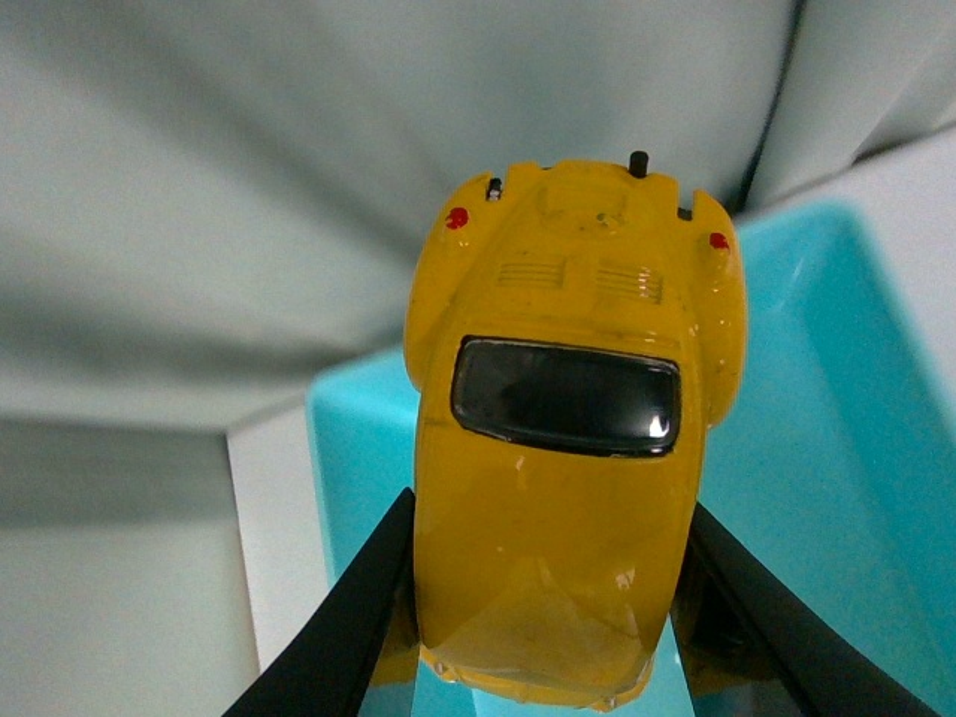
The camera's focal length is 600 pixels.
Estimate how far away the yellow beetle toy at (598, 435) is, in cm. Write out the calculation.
Actual size: about 3.6 cm
Edges: (417, 435), (707, 435)
Apparent size = 707 - 417 = 290 px
Distance = focal length * actual size / apparent size = 600 * 3.6 / 290 = 7.4 cm
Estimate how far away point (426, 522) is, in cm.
7.5
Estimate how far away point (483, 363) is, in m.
0.072
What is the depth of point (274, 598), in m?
0.387
